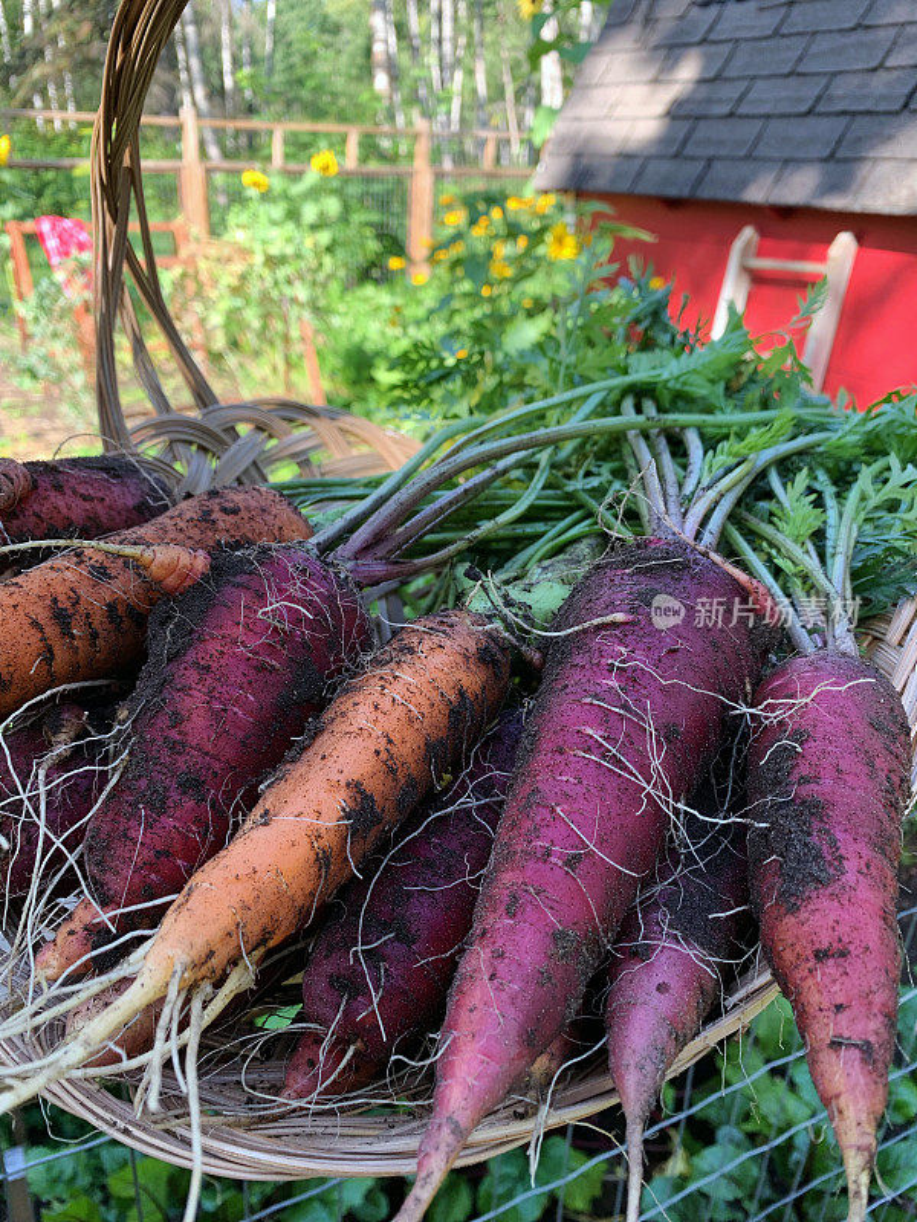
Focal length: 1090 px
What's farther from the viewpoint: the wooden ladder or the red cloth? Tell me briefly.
That would be the red cloth.

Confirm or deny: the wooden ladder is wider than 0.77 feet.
yep

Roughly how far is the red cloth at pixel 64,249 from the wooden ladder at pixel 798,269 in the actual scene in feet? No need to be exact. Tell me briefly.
My estimate is 10 feet.

